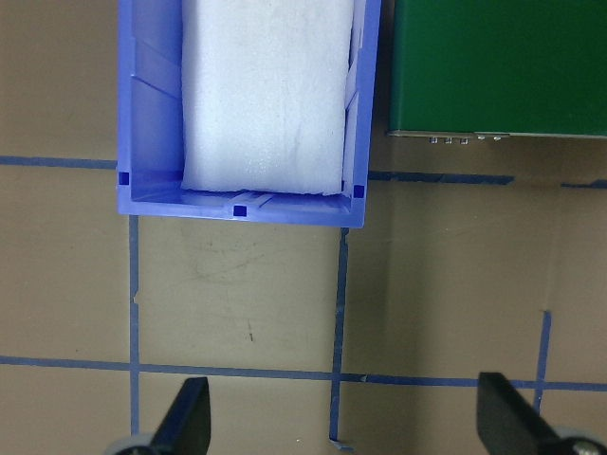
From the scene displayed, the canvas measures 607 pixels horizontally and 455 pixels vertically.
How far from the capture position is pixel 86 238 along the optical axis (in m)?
0.502

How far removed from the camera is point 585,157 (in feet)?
1.583

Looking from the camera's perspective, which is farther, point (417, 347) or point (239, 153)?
point (417, 347)

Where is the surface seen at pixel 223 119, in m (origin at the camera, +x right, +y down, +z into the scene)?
(-0.084, -0.111, 0.447)

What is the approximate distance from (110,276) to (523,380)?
49.7 centimetres

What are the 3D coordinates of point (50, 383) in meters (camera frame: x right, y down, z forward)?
(-0.306, 0.185, 0.526)

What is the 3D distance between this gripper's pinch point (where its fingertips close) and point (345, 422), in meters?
0.408

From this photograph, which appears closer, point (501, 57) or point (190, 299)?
point (501, 57)

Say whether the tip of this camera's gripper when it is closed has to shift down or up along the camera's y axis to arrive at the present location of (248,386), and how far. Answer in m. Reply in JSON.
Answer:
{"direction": "down", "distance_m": 0.129}

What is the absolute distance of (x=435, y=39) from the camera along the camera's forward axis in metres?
0.398

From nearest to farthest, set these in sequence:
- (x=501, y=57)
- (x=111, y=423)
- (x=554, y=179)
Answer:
(x=501, y=57), (x=554, y=179), (x=111, y=423)

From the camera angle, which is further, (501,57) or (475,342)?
(475,342)

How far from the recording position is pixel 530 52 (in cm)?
40.1

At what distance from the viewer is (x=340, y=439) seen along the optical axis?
530 millimetres

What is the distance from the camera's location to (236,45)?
1.437 ft

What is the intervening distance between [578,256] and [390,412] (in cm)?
28.2

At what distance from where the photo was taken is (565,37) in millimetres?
400

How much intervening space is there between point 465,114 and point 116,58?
1.204ft

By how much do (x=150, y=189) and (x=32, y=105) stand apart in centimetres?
21.3

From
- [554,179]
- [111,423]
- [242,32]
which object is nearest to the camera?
[242,32]

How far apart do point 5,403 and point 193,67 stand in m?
0.459

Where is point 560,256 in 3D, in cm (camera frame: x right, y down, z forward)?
(28.8, 3.1, 49.8)

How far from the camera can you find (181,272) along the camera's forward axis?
1.658ft

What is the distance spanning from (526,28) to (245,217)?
1.008 ft

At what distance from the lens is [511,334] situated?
0.511 m

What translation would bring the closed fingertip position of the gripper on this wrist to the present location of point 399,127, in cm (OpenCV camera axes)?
(7.4, -15.2, 24.8)

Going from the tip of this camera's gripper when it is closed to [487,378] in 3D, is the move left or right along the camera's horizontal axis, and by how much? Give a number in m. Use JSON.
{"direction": "right", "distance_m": 0.045}
